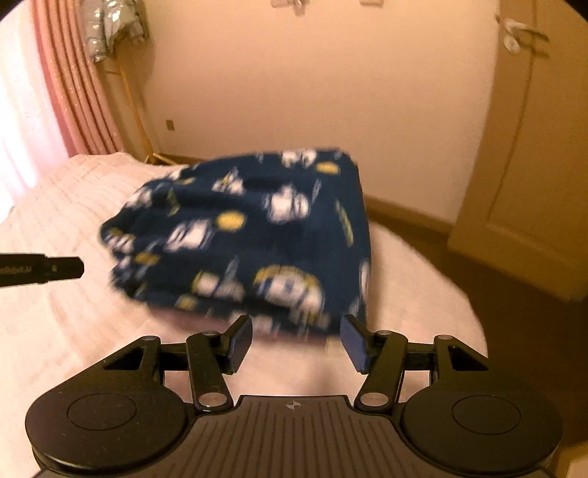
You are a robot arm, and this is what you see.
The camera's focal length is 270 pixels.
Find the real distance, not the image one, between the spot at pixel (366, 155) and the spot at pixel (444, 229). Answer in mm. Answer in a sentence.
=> As the crow flies, the spot at pixel (366, 155) to the spot at pixel (444, 229) is 546 mm.
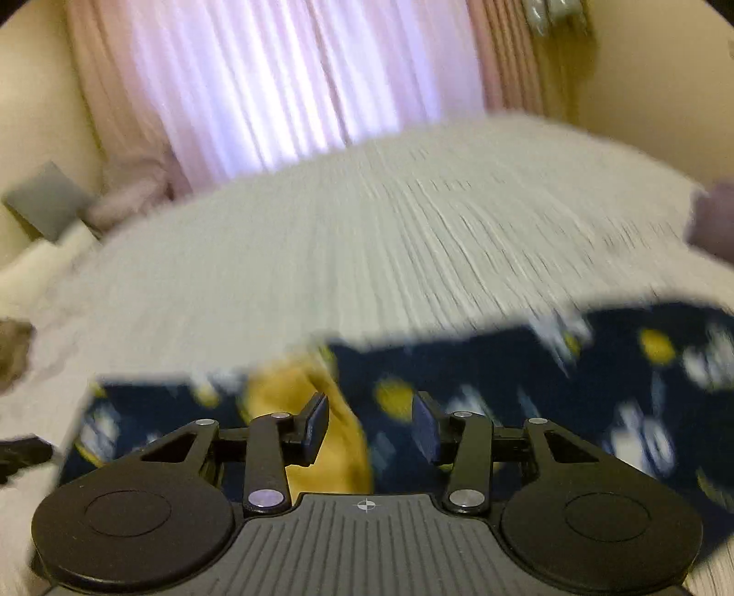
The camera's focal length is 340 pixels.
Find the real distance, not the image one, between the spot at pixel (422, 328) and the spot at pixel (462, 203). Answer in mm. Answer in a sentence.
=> As the crow flies, the spot at pixel (422, 328) to the spot at pixel (462, 203) is 292 mm.
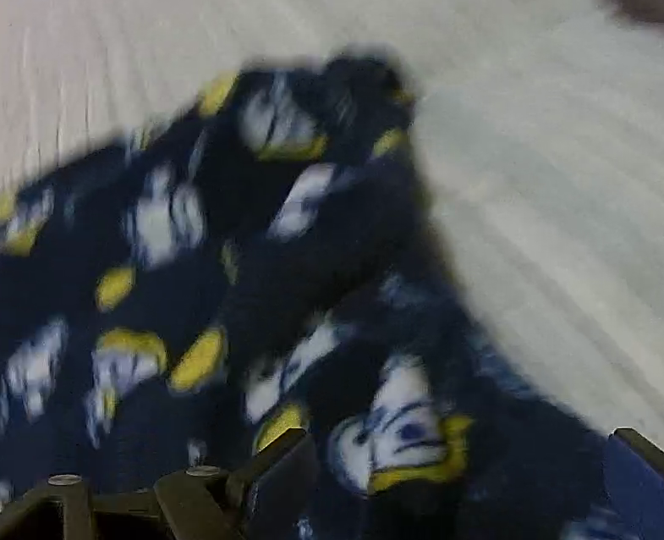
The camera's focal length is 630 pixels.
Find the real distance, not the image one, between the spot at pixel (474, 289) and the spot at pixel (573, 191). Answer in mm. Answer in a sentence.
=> As the crow flies, the spot at pixel (474, 289) to the spot at pixel (573, 191) is 57 mm.
